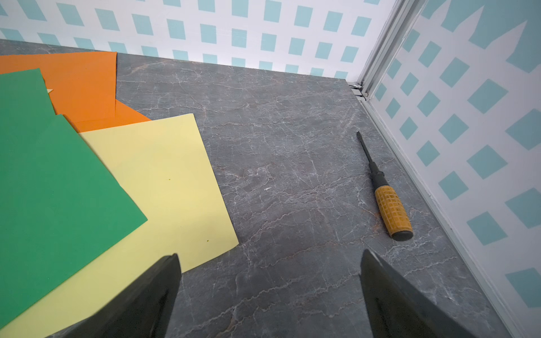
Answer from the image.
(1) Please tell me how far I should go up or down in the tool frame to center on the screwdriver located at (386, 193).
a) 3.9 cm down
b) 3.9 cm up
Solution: a
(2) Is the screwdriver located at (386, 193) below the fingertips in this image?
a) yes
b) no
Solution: b
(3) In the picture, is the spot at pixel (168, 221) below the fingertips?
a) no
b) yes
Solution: a
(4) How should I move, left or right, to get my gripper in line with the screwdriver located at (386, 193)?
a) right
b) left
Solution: a
